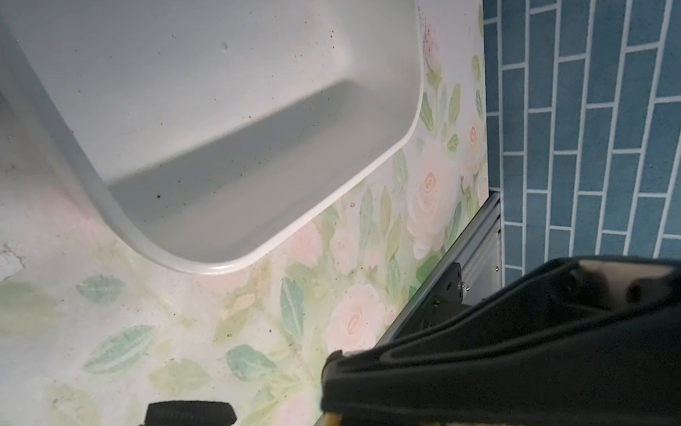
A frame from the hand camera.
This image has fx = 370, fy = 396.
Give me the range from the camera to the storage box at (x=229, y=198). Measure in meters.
Around 0.23 m
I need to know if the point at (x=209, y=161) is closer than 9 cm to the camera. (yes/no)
No
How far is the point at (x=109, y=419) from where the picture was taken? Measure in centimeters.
Around 20 cm
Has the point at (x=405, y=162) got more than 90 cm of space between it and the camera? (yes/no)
No
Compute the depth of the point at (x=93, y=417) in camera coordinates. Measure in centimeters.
Around 19 cm
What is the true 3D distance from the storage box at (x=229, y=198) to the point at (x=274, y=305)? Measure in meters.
Around 0.09 m
